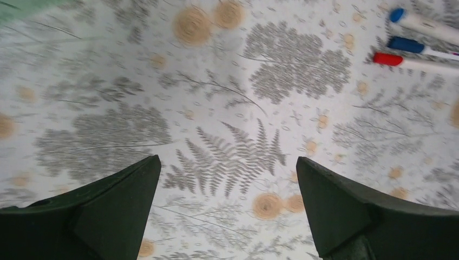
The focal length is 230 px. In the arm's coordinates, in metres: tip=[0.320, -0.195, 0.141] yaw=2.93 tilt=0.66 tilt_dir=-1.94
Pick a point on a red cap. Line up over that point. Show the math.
Red cap: at (385, 59)
Spot straight below the gripper: (214, 123)
Gap right in the image ≈ 0.197 m
Gap up in the image ≈ 0.077 m
Image right, in the arm's axes = (cos(yaw), sin(yaw)) = (cos(2.93), sin(2.93)) = (-0.978, 0.210)
Image up, in the arm's axes = (-sin(yaw), cos(yaw)) = (-0.210, -0.978)
Move = gap right × image right + gap up × image up = 0.197 × (-0.978, 0.210) + 0.077 × (-0.210, -0.978) = (-0.209, -0.034) m
Target = tip + move = (0.320, -0.195) + (-0.209, -0.034) = (0.111, -0.229) m
Length of the move = √((-0.209)² + (-0.034)²) = 0.212 m
Lined up before the move (within 0.02 m)? 0.212 ≥ 0.02, so no
